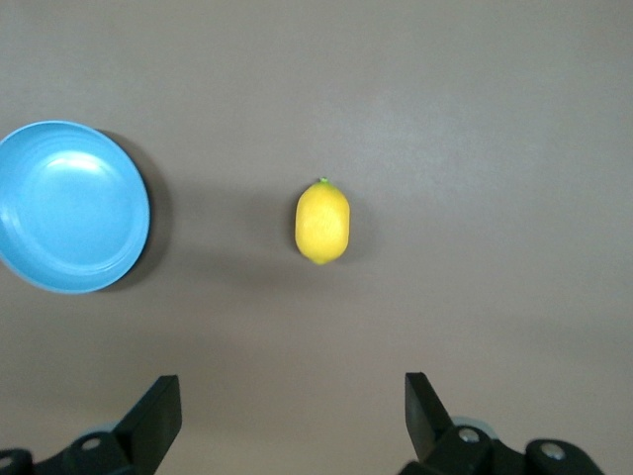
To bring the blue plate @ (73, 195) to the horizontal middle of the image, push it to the right.
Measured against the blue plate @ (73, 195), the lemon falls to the right in the image.
